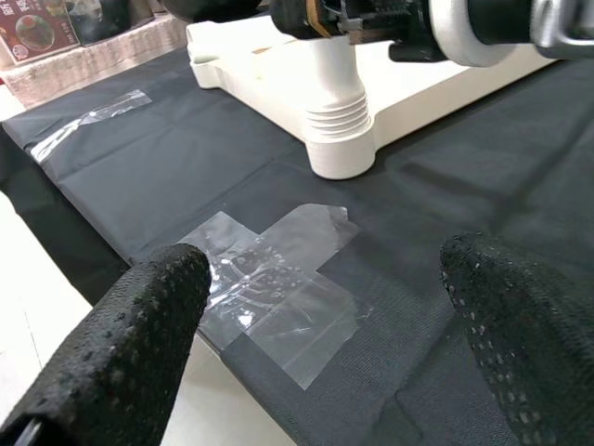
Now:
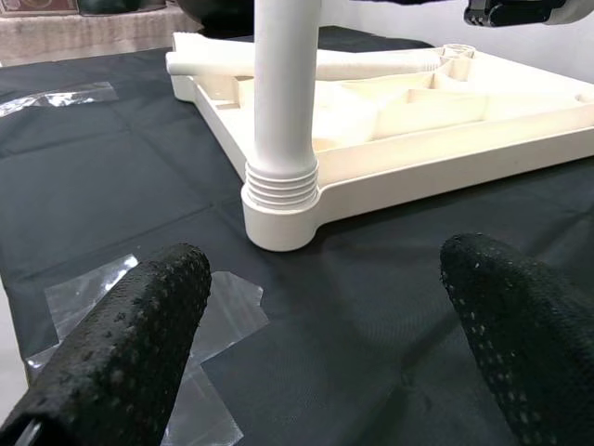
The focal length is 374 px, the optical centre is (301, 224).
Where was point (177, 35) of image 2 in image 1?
[191, 28]
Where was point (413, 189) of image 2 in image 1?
[452, 97]
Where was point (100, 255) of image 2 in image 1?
[195, 217]
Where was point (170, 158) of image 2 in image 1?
[219, 134]
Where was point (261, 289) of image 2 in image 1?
[344, 208]
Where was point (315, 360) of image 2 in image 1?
[413, 245]
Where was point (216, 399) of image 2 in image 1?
[340, 291]
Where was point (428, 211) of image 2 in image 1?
[470, 115]
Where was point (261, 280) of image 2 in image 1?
[341, 202]
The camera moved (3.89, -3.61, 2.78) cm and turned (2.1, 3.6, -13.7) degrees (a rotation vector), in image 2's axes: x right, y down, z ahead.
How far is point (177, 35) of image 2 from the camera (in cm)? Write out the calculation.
Match in image 1: (191, 28)
Lens distortion: small
With the camera's turn undone = (191, 28) rotated by (-2.1, -3.6, 13.7) degrees = (216, 19)
Parallax in x = 216 - 177 = 39 px
Pixels from centre = 216 - 301 = -85 px
Depth = (focal length * move right - pixels from centre * move ahead) / parallax = (374 * 3.89 - (-85) * 2.78) / 39 = (1454.86 - (-236.3)) / 39 = 1691.16 / 39 = 43.4 cm
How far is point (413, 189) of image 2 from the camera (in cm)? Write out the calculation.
Match in image 1: (452, 97)
Lens distortion: small
With the camera's turn undone = (452, 97) rotated by (-2.1, -3.6, 13.7) degrees = (447, 150)
Parallax in y = 150 - 189 = -39 px
Pixels from centre = 150 - 224 = -74 px
Depth = (focal length * move down - pixels from centre * move ahead) / parallax = (374 * (-3.61) - (-74) * 2.78) / (-39) = (-1350.14 - (-205.72)) / (-39) = -1144.42 / (-39) = 29.3 cm
